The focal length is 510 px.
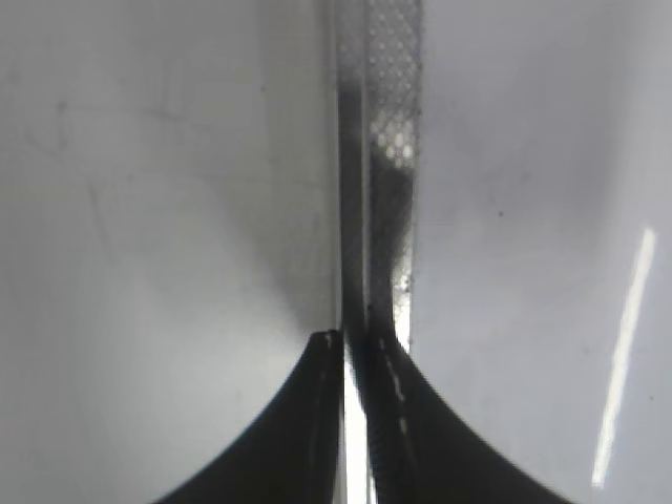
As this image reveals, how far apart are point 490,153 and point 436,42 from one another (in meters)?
0.026

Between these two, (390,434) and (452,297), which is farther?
(452,297)

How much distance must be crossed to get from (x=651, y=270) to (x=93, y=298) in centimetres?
12.7

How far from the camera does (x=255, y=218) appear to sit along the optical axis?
111mm

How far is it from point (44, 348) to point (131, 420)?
26mm

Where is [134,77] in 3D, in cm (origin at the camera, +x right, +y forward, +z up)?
(-3.8, 9.7, 2.9)

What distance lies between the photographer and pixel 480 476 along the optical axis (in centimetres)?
6.6

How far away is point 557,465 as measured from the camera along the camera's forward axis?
0.142m

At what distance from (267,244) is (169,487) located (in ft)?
0.229

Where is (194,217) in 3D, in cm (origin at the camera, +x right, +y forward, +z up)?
(-2.9, 10.6, 0.3)

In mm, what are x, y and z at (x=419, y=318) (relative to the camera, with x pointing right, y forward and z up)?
(20, 122, -20)

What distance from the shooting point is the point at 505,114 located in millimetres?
107

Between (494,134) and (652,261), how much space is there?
52 millimetres

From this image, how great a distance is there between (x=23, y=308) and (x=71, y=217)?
0.082 feet

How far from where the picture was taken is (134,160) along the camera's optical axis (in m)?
0.098

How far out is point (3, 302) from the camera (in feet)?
0.356

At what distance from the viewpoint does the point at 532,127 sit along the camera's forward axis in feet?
0.357

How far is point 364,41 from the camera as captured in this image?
10.0cm

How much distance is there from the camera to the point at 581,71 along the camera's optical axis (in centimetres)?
10.4
